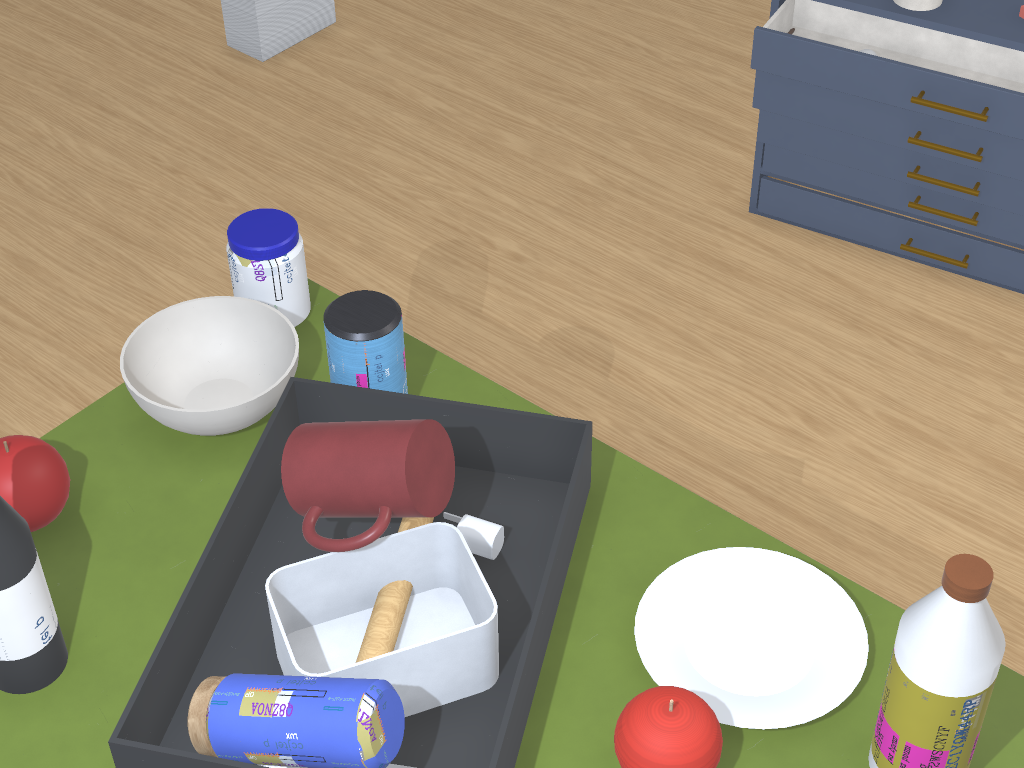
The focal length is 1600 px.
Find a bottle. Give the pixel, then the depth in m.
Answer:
[940,673], 1.027 m

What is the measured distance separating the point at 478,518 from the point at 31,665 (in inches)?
14.19

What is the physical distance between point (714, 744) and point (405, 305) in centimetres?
200.3

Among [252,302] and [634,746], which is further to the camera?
[252,302]

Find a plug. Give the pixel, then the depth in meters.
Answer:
(480,535), 1.279 meters

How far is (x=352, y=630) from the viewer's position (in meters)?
1.237

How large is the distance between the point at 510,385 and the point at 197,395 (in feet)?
4.741

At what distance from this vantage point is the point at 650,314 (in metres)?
3.006

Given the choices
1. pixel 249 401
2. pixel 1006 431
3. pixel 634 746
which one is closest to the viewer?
pixel 634 746

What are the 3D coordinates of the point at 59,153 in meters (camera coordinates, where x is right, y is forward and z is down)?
(-0.971, 3.432, -0.495)

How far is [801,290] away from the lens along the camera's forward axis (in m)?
3.054

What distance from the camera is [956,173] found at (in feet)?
9.449

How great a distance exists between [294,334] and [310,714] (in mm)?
446

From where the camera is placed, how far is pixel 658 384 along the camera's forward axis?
2.859 meters

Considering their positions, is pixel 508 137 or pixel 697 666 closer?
pixel 697 666

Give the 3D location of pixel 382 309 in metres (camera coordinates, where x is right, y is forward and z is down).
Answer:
(-0.109, 1.345, -0.063)

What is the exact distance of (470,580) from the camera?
1215 millimetres

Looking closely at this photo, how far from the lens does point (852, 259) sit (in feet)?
10.253

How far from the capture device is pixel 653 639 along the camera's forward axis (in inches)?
47.94
